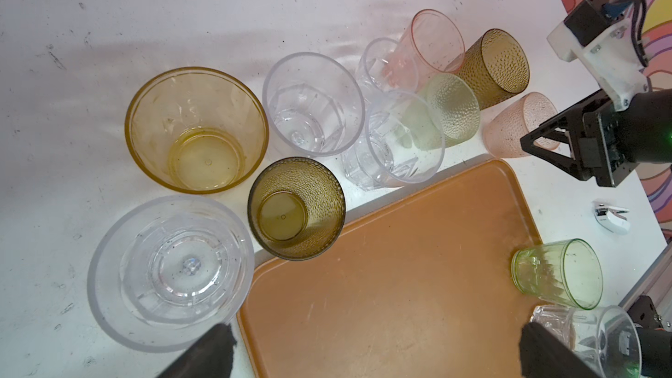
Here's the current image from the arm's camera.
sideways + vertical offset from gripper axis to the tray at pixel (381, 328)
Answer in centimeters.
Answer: 0.8 to the right, then 19.2 down
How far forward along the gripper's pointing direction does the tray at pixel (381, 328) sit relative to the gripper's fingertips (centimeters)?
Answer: 15.2
